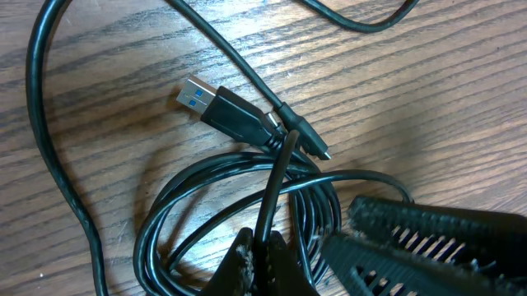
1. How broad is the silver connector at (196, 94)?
0.5 in.
